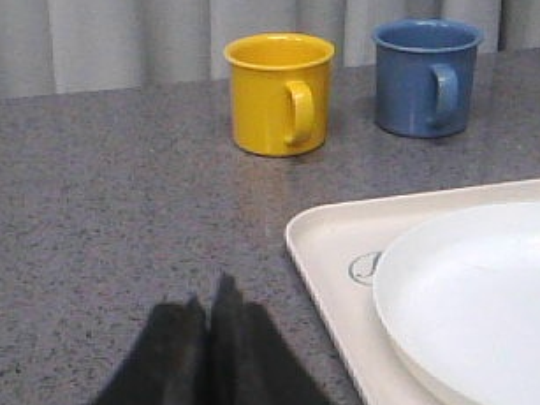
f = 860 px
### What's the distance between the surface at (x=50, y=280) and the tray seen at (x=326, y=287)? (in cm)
14.5cm

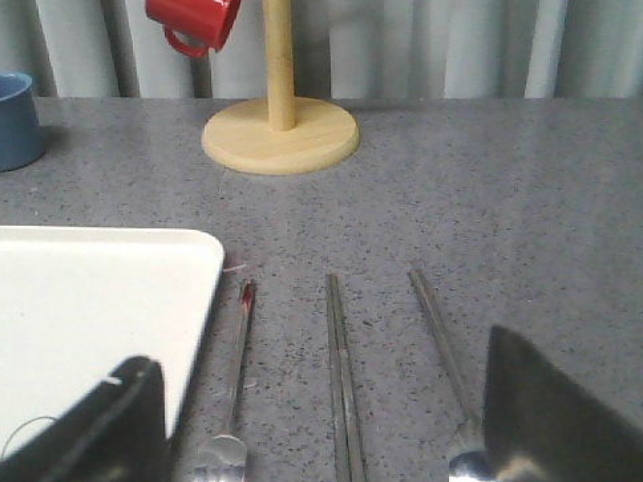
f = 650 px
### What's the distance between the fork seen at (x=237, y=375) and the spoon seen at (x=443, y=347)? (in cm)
12.1cm

